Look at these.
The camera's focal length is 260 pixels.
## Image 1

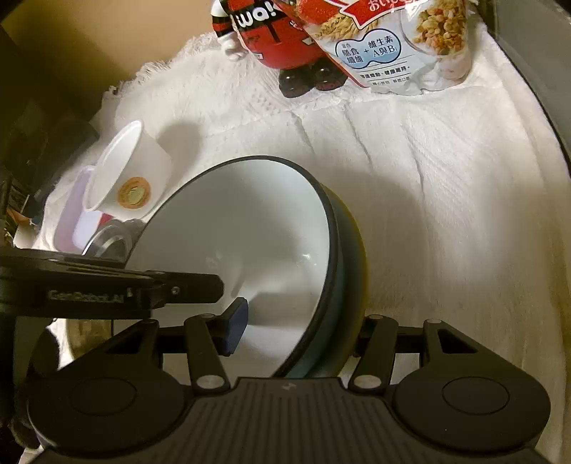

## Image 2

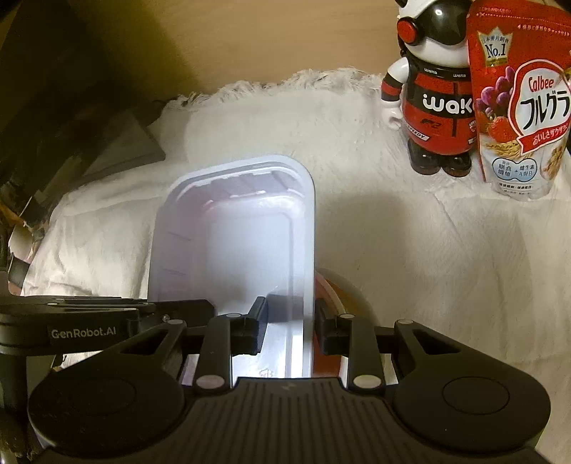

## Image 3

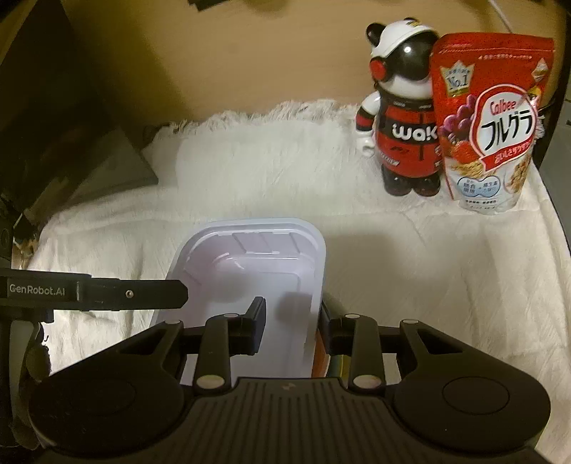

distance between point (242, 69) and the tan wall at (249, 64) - 1.5 cm.
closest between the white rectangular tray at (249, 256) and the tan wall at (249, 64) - The white rectangular tray.
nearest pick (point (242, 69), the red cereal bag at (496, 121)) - The red cereal bag at (496, 121).
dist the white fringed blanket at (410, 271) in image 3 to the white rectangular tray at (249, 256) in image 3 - 20.6 cm.
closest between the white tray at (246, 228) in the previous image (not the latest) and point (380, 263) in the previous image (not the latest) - The white tray at (246, 228) in the previous image (not the latest).
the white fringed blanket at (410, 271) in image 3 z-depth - 29.8 cm.
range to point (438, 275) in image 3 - 28.3 cm.
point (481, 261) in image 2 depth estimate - 23.5 cm.
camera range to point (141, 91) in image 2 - 38.2 cm.
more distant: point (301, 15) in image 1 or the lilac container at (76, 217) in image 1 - The lilac container at (76, 217) in image 1.
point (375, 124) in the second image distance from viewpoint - 33.1 cm.
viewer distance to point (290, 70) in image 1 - 26.3 cm.
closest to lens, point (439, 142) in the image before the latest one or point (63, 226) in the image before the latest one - Point (439, 142) in the image before the latest one.
